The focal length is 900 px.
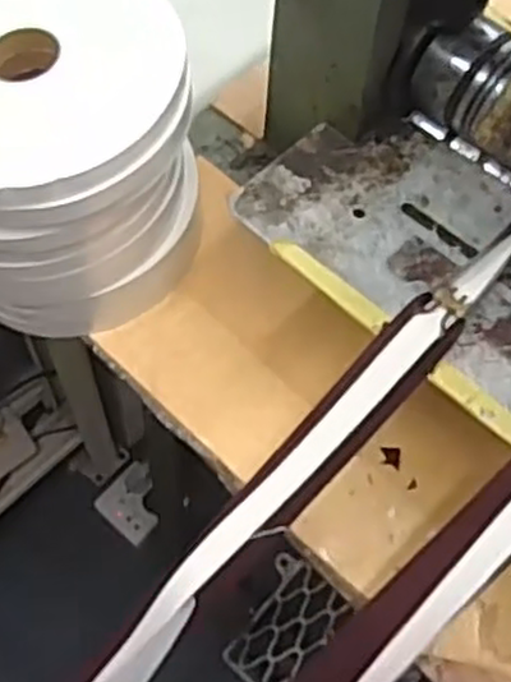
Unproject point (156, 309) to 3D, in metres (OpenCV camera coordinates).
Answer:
(-0.064, -0.020, 0.570)

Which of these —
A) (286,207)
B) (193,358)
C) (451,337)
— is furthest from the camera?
(193,358)

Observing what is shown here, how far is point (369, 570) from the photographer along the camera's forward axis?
1.679 ft

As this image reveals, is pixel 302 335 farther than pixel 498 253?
Yes

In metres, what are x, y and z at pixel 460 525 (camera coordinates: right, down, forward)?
(0.095, 0.086, 0.446)

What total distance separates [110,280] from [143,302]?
0.04m

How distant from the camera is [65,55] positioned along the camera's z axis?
1.483 ft

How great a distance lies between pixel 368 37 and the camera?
0.45 metres

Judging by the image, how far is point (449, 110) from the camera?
491mm

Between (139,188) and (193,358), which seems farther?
(193,358)

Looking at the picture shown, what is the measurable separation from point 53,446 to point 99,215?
2.338 feet

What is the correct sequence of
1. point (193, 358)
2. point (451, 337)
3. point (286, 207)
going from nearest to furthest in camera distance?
point (451, 337), point (286, 207), point (193, 358)

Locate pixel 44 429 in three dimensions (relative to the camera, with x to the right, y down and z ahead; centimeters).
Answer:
(-26.7, 11.1, 111.7)

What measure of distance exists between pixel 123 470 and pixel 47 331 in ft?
2.50

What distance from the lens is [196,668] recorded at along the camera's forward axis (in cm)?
115.2

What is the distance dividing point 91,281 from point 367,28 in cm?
21.0

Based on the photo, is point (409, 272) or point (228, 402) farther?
point (228, 402)

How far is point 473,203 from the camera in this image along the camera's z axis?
0.50m

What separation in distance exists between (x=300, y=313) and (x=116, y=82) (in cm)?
19.3

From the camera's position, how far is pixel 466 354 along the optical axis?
0.46 m

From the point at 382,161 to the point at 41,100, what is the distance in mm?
197

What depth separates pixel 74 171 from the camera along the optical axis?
0.42m

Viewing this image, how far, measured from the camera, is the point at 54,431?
3.672 feet
